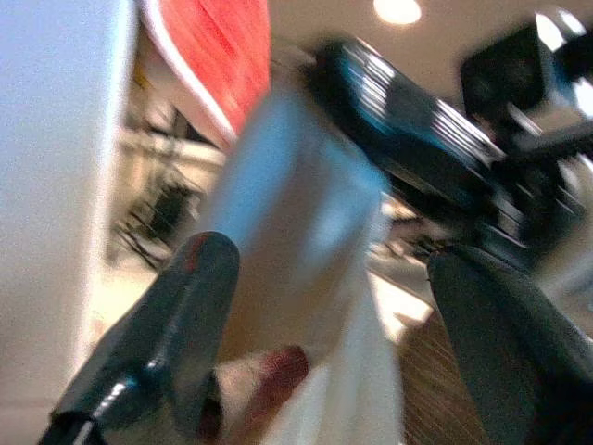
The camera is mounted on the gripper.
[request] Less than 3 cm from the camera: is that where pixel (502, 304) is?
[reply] no
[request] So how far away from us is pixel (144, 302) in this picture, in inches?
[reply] 2.6
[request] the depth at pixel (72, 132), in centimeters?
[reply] 21.6
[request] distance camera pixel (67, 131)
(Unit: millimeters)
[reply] 215
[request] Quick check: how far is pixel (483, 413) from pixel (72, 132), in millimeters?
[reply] 237
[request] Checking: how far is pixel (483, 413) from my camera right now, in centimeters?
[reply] 7.5
